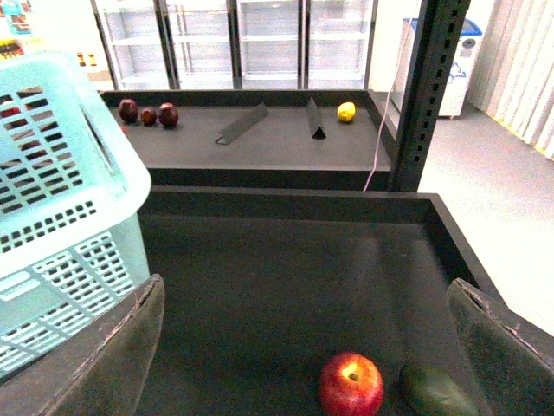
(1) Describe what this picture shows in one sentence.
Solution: Between two dark gripper fingers, a mostly empty black bin holds a round red fruit and a dark green object, with a pale green plastic basket on the left and another black bin with more items behind.
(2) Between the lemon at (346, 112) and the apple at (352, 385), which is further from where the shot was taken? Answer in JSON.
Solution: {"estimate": "lemon"}
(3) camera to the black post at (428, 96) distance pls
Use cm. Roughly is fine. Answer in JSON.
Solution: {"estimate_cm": 68}
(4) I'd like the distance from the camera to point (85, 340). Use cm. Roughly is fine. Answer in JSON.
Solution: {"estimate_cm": 7}
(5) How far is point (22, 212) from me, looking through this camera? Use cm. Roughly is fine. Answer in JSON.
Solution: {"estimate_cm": 46}
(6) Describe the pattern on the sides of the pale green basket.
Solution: A grid of rectangular openings
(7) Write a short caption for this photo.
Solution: A gripper's view over black produce bins beside a pale green basket.
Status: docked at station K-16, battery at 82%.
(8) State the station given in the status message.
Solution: The station is K-16.
